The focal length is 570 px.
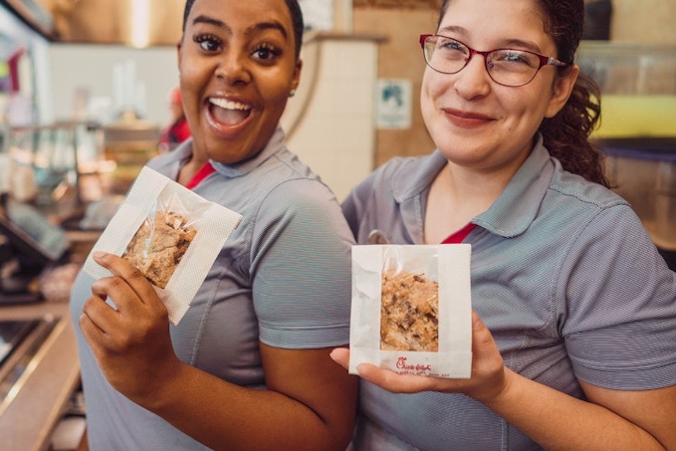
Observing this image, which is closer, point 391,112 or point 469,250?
point 469,250

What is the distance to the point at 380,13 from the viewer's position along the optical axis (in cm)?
354

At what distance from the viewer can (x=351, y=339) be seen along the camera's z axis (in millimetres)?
737

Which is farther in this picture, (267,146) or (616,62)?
(616,62)

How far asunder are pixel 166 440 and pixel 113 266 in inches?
14.4

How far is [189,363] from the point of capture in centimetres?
92

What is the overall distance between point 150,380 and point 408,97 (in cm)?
315

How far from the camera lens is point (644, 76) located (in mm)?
2363

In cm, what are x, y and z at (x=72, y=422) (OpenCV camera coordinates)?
(-73, 54, 157)

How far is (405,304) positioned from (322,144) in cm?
301

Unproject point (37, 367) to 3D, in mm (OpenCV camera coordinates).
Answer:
(-838, 396, 1583)

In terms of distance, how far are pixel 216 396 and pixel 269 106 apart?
49 cm

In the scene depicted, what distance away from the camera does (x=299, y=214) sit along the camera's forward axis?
0.89 meters

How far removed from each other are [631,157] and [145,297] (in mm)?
1735

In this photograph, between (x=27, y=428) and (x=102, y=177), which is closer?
(x=27, y=428)

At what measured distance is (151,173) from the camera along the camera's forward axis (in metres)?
0.83

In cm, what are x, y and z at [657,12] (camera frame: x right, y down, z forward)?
(139, -93, 253)

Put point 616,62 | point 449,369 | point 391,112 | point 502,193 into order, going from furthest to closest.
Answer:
point 391,112
point 616,62
point 502,193
point 449,369

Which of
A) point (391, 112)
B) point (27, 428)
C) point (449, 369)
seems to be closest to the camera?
point (449, 369)

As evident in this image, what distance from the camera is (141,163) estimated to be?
11.9ft

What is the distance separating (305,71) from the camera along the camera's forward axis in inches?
138

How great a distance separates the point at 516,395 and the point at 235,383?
439 millimetres

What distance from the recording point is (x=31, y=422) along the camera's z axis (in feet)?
4.31
